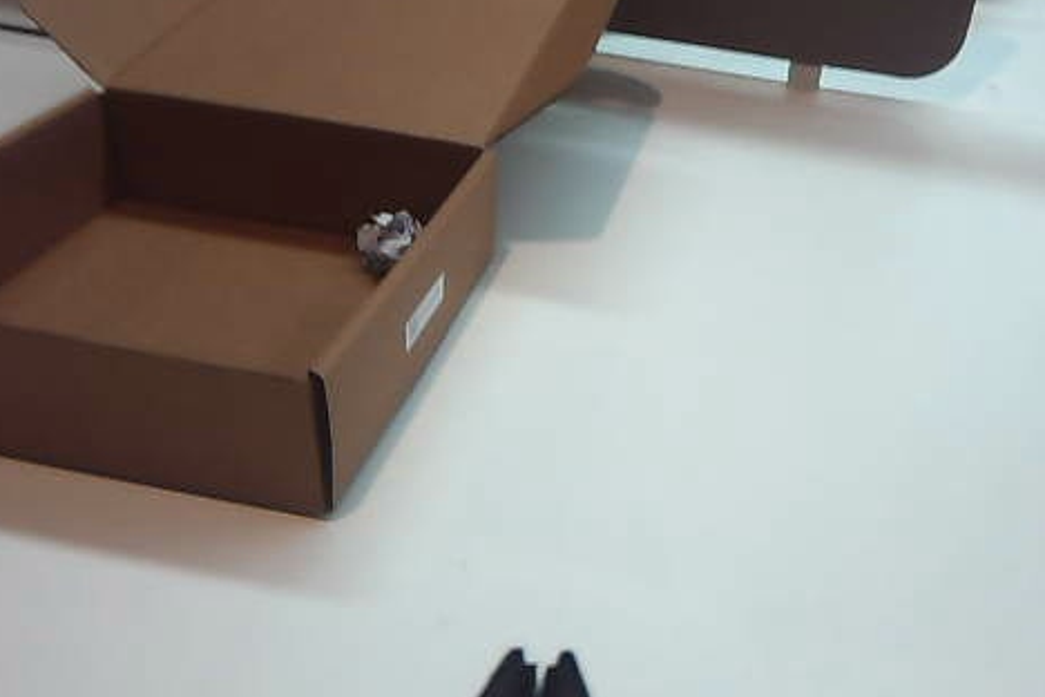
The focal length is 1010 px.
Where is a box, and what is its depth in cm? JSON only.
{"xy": [148, 304], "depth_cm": 45.3}
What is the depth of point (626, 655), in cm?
32.2
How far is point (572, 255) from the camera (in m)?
0.520
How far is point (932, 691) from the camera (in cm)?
32.0
